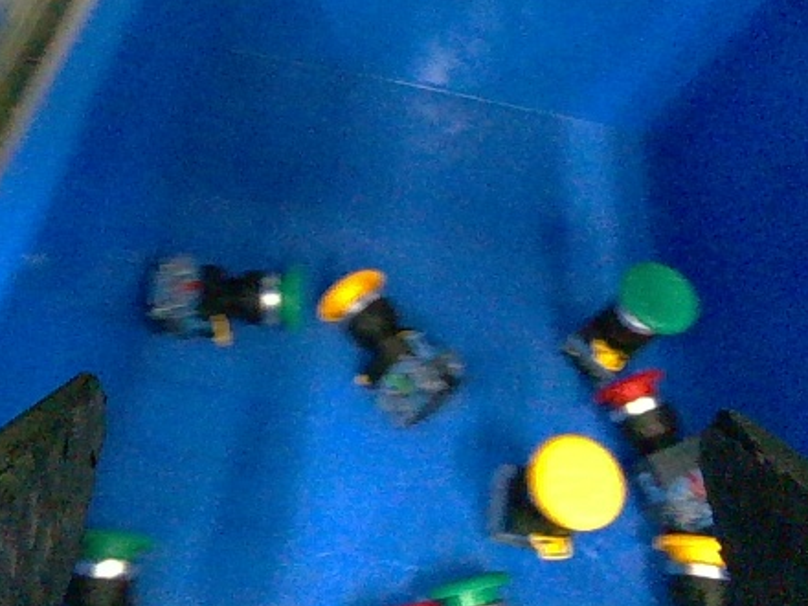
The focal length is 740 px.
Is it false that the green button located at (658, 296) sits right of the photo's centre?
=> No
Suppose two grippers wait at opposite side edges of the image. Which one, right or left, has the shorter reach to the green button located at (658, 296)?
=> Right
